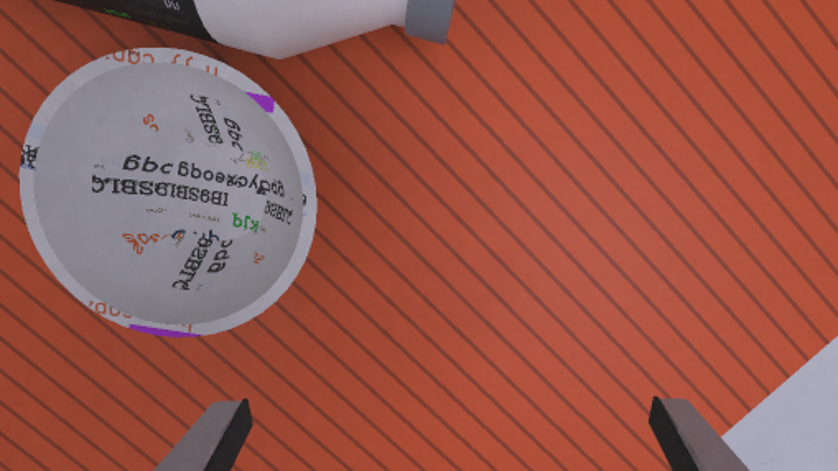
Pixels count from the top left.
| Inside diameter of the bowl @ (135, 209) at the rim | 8.4 centimeters |
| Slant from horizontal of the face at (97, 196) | 56° |
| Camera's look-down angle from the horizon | 82° |
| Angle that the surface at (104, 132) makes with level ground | 57° |
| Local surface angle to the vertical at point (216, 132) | 40° |
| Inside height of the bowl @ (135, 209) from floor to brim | 3.5 centimeters |
